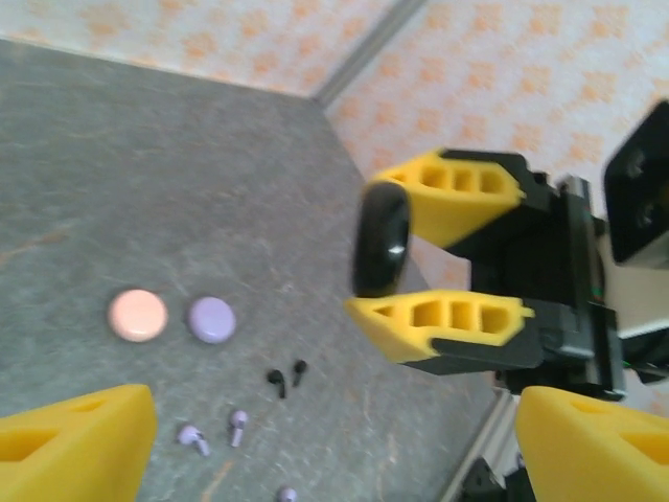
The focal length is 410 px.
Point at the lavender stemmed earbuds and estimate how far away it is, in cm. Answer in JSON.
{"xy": [238, 424], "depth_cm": 39.6}
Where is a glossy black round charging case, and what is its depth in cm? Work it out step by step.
Pixel: (378, 238)
Endpoints: (374, 297), (390, 182)
Size in the image = sqrt((390 - 374)^2 + (297 - 182)^2) = 116 px
Real size: about 4.4 cm
Depth = focal length * real size / size in the image = 410 * 4.4 / 116 = 15.6 cm
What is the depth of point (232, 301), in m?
0.475
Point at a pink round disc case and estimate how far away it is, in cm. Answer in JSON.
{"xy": [139, 315], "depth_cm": 37.4}
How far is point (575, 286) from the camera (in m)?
0.157
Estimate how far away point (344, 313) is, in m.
0.597
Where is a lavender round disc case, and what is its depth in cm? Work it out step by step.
Pixel: (211, 319)
Endpoints: (187, 320), (235, 320)
Size in the image = 235 - 187 = 48 px
Real size: about 5.0 cm
Depth = focal length * real size / size in the image = 410 * 5.0 / 48 = 42.7 cm
